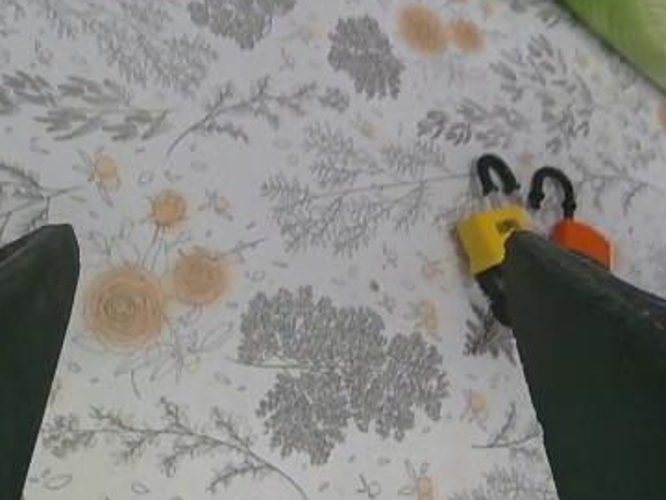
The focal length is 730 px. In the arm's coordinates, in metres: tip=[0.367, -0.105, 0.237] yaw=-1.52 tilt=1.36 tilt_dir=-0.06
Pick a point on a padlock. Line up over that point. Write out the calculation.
Padlock: at (483, 234)
Where the gripper would land: (62, 387)
Gap right in the picture ≈ 0.230 m
Gap up in the picture ≈ 0.103 m
Picture right, in the arm's axes = (cos(yaw), sin(yaw)) = (cos(-1.52), sin(-1.52)) = (0.051, -0.999)
Picture up, in the arm's axes = (-sin(yaw), cos(yaw)) = (0.999, 0.051)
Move = gap right × picture right + gap up × picture up = 0.230 × (0.051, -0.999) + 0.103 × (0.999, 0.051) = (0.115, -0.225) m
New position = tip + move = (0.367, -0.105) + (0.115, -0.225) = (0.482, -0.330) m
Distance to move = √(0.115² + (-0.225)²) = 0.253 m
Lined up to begin with (within 0.02 m)? 0.253 ≥ 0.02, so no
